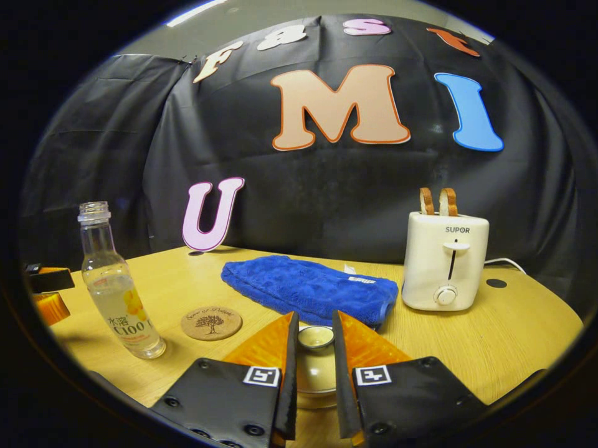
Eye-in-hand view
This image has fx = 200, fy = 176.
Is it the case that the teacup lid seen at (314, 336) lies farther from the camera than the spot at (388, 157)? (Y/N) N
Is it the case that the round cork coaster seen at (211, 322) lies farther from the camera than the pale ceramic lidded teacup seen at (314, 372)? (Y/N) Y
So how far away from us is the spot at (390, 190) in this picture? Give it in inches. approximately 19.3 inches
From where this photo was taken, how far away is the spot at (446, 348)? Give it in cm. approximately 15.1 centimetres
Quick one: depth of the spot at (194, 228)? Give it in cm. approximately 73.1 centimetres
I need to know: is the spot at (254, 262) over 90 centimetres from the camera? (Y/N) N
